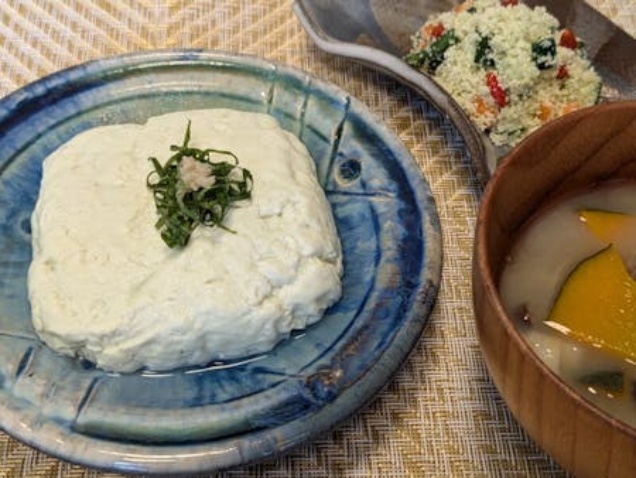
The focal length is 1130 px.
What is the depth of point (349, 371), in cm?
39.4
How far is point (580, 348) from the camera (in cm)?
35.3
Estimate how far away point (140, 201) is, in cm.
42.3
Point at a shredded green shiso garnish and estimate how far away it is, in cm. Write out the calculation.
Pixel: (199, 200)
Endpoints: (156, 222), (238, 163)
Span in pixels = √((238 - 156)² + (222 - 163)²) = 101 px
True span ≈ 3.7 cm
Distance from the camera = focal length · true span / span in pixels = 1130 · 3.7 / 101 = 41.4 cm
